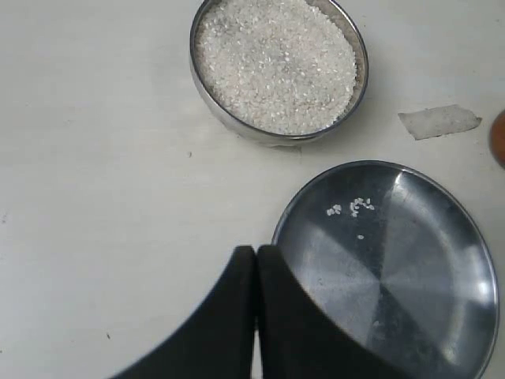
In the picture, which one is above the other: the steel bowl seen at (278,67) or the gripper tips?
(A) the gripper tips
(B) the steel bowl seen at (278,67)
B
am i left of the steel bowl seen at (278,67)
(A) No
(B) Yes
B
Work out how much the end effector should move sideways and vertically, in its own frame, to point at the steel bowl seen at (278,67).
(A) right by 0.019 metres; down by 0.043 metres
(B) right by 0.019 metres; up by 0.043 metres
B
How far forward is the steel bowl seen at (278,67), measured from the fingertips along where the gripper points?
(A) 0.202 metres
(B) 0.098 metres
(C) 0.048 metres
A
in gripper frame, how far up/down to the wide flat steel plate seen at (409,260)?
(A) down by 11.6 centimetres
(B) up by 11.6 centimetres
A
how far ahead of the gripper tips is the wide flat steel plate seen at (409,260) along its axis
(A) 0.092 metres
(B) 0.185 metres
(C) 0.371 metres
B
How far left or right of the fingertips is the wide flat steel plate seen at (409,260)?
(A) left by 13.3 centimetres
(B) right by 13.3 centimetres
B
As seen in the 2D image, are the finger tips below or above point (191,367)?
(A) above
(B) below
A
